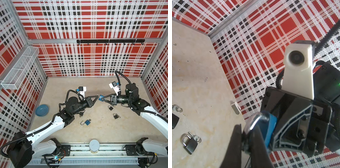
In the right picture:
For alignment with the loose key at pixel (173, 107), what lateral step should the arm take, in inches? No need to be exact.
9 inches to the left.

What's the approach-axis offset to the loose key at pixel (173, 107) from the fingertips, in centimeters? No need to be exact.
20 centimeters.

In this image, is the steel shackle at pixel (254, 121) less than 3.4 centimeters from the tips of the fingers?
Yes.

